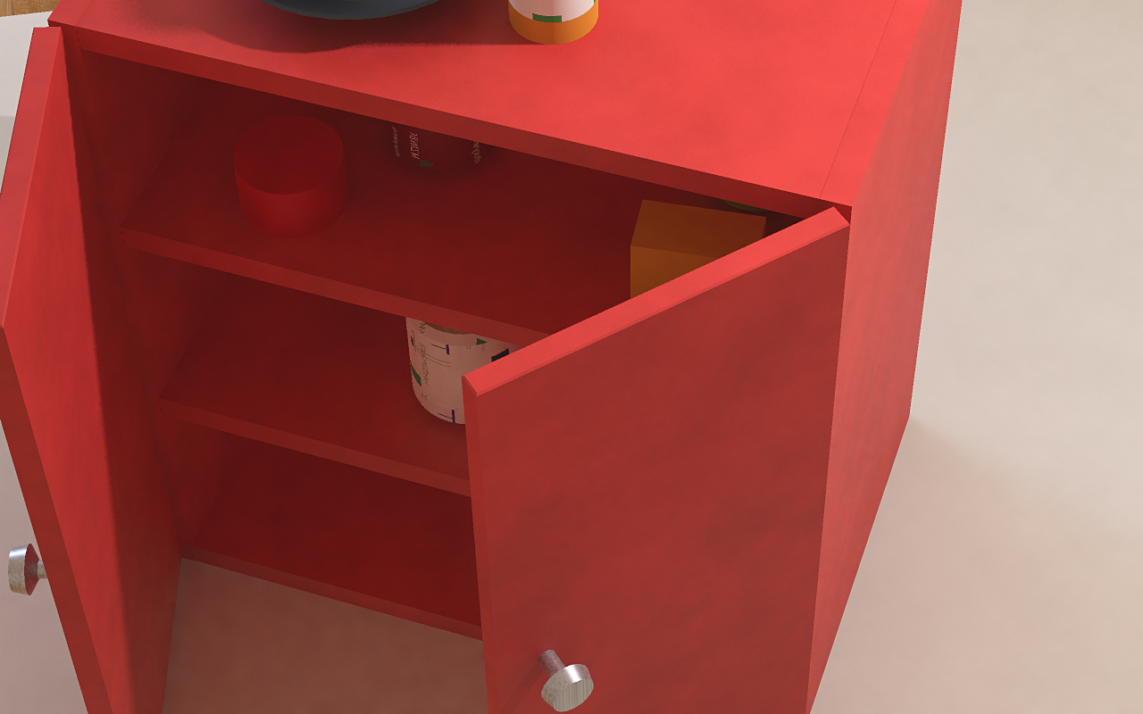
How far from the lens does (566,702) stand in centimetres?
134.8

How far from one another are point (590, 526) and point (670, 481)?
1.82 inches

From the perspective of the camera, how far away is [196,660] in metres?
1.643

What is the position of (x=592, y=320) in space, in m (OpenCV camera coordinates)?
(0.010, -0.017, 1.201)

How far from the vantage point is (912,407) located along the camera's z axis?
5.780 feet

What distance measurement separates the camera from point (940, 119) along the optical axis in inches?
59.49

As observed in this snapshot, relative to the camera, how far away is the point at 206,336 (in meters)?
1.595

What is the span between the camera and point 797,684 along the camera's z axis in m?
1.535

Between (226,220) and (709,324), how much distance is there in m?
0.342

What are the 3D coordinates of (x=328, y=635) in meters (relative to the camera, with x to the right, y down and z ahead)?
(-0.153, 0.175, 1.653)

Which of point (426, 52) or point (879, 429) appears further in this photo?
point (879, 429)

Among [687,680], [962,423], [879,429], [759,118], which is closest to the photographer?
[759,118]

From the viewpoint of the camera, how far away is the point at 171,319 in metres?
1.555

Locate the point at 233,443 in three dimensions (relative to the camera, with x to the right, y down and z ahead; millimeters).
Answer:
(-220, 56, 1709)

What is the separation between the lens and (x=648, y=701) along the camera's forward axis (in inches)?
57.21

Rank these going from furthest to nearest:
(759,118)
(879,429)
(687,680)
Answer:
(879,429) → (687,680) → (759,118)

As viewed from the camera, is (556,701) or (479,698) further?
(479,698)

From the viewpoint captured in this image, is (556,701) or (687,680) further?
(687,680)

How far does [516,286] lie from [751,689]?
0.280 m

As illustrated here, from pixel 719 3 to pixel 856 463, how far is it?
0.320 m

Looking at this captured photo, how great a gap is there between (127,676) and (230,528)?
203 mm

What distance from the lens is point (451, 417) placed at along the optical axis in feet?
5.044

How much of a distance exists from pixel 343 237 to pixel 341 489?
307 mm
